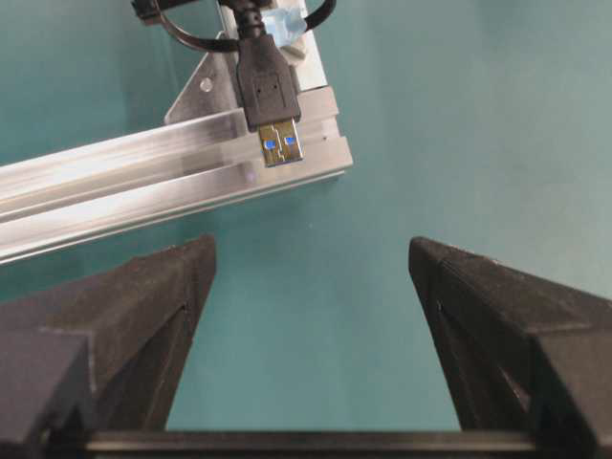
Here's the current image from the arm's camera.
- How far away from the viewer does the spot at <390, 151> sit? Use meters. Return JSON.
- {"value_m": 0.245}
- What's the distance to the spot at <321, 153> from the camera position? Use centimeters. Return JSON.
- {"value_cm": 21.6}
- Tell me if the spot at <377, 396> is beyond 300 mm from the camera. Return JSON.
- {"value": false}
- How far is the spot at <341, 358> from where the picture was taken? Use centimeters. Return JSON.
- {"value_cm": 23.7}
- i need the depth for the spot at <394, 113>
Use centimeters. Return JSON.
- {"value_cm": 24.6}
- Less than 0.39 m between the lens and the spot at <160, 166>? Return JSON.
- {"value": true}
